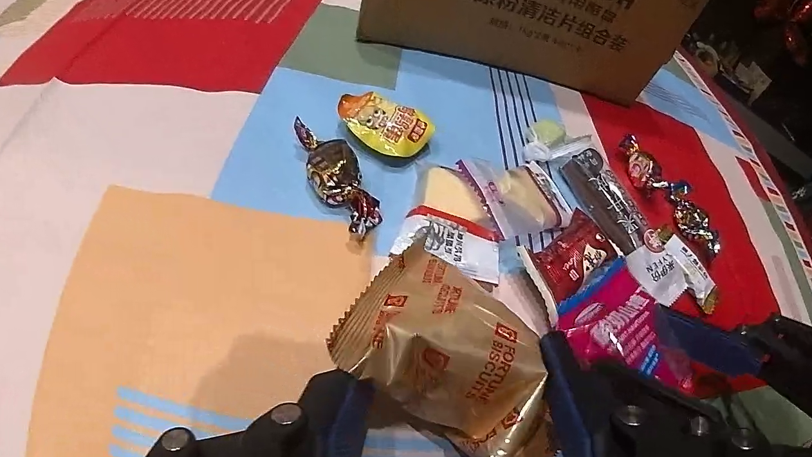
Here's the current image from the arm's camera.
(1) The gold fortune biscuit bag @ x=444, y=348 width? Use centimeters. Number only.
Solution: 4.3
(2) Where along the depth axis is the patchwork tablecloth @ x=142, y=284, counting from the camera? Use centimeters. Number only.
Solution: 11.0
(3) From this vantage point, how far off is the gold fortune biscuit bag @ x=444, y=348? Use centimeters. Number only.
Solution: 9.7
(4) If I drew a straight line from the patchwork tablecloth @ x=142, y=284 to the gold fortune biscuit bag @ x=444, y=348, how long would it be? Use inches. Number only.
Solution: 4.5
